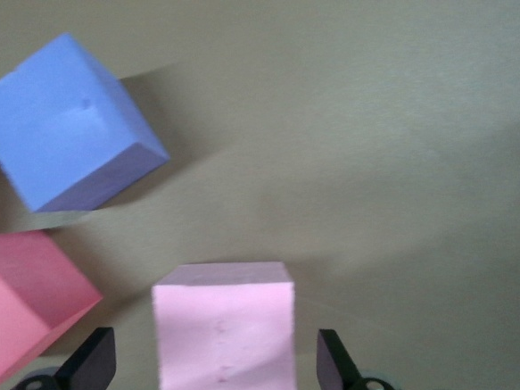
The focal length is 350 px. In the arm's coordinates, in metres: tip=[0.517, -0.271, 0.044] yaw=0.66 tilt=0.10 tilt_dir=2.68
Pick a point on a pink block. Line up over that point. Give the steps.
Pink block: pixel (223, 337)
Where the gripper would land: (215, 348)
Offset right in the image ≈ 0.005 m
Offset up in the image ≈ 0.009 m
Image right, in the arm's axes = (cos(yaw), sin(yaw)) = (cos(0.66), sin(0.66)) = (0.790, 0.613)
Image up, in the arm's axes = (-sin(yaw), cos(yaw)) = (-0.613, 0.790)
Move = offset right × image right + offset up × image up = 0.005 × (0.790, 0.613) + 0.009 × (-0.613, 0.790) = (-0.002, 0.010) m
New position = tip + move = (0.517, -0.271) + (-0.002, 0.010) = (0.515, -0.261) m
Distance to move = √((-0.002)² + 0.010²) = 0.010 m
Lined up already (within 0.02 m)? 0.010 < 0.02, so yes
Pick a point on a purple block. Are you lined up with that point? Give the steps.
Purple block: pixel (61, 125)
Where the gripper would land: (215, 348)
Offset right in the image ≈ -0.067 m
Offset up in the image ≈ 0.105 m
Image right, in the arm's axes = (cos(yaw), sin(yaw)) = (cos(0.66), sin(0.66)) = (0.790, 0.613)
Image up, in the arm's axes = (-sin(yaw), cos(yaw)) = (-0.613, 0.790)
Move = offset right × image right + offset up × image up = -0.067 × (0.790, 0.613) + 0.105 × (-0.613, 0.790) = (-0.117, 0.042) m
New position = tip + move = (0.517, -0.271) + (-0.117, 0.042) = (0.400, -0.229) m
Distance to move = √((-0.117)² + 0.042²) = 0.124 m
Lined up (within 0.02 m)? 0.124 ≥ 0.02, so no
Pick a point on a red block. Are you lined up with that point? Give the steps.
Red block: pixel (2, 302)
Where the gripper would land: (215, 348)
Offset right in the image ≈ -0.098 m
Offset up in the image ≈ 0.024 m
Image right, in the arm's axes = (cos(yaw), sin(yaw)) = (cos(0.66), sin(0.66)) = (0.790, 0.613)
Image up, in the arm's axes = (-sin(yaw), cos(yaw)) = (-0.613, 0.790)
Move = offset right × image right + offset up × image up = -0.098 × (0.790, 0.613) + 0.024 × (-0.613, 0.790) = (-0.092, -0.041) m
New position = tip + move = (0.517, -0.271) + (-0.092, -0.041) = (0.425, -0.312) m
Distance to move = √((-0.092)² + (-0.041)²) = 0.101 m
Lined up (within 0.02 m)? 0.101 ≥ 0.02, so no
